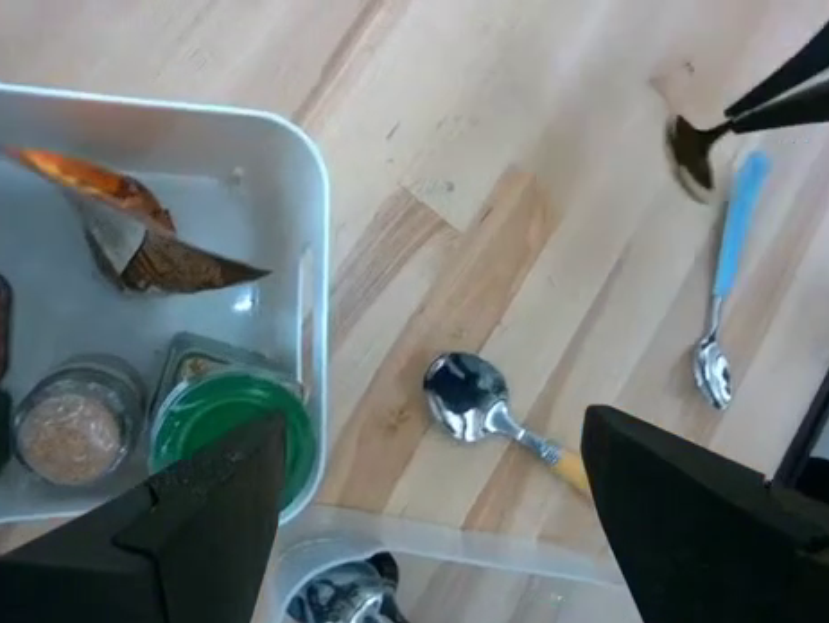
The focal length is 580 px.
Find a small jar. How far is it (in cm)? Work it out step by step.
Location: (78, 424)
Opposite edges: (43, 380), (123, 460)
Apparent span = sqrt((123 - 43)^2 + (460 - 380)^2) = 113 px
Actual span ≈ 3.8 cm
Depth = focal length * actual span / apparent span = 580 * 3.8 / 113 = 19.5 cm
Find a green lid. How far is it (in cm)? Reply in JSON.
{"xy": [225, 401], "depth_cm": 15.9}
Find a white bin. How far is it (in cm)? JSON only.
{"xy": [225, 160], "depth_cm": 23.5}
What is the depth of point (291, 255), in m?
0.23
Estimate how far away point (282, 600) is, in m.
0.23
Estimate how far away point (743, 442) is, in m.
0.37
